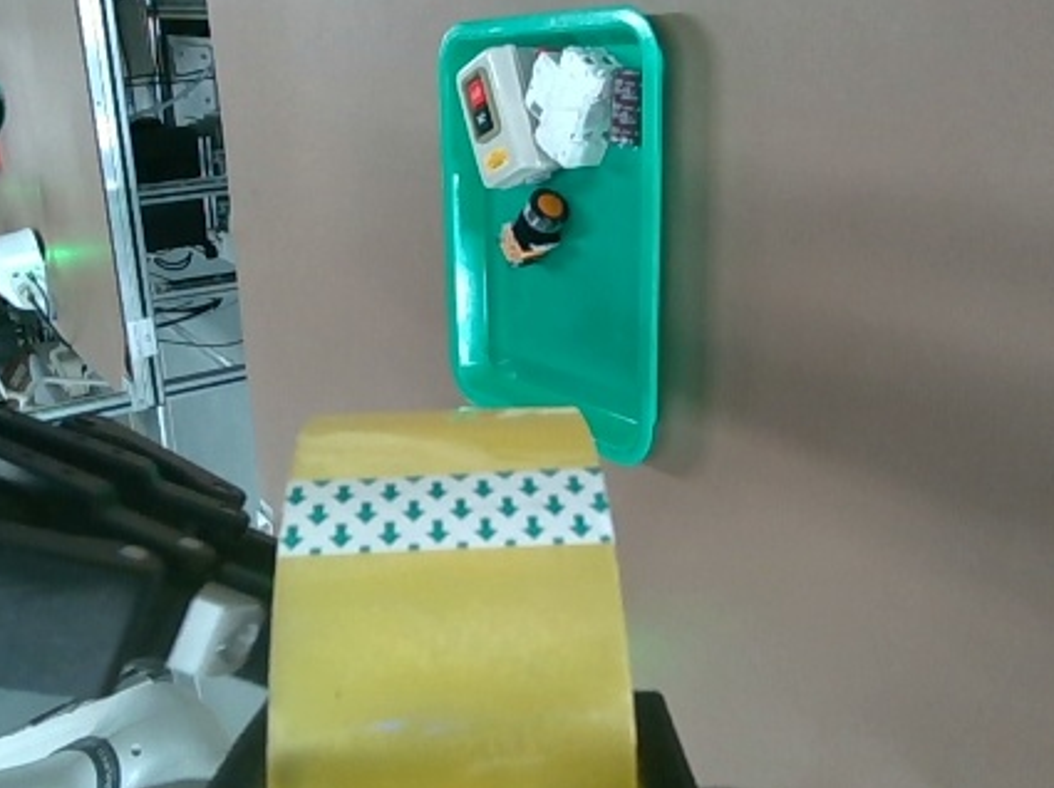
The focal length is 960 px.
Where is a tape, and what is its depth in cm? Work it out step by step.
Location: (452, 764)
Edges: (272, 699), (629, 693)
Span in pixels = √((629 − 272)² + (699 − 693)²) = 357 px
True span ≈ 4.6 cm
Depth = focal length × true span / span in pixels = 960 × 4.6 / 357 = 12.4 cm
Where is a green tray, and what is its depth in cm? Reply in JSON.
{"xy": [559, 330], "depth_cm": 80.9}
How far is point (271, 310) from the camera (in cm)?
132.3
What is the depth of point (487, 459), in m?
0.142
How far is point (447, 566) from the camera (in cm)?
13.0
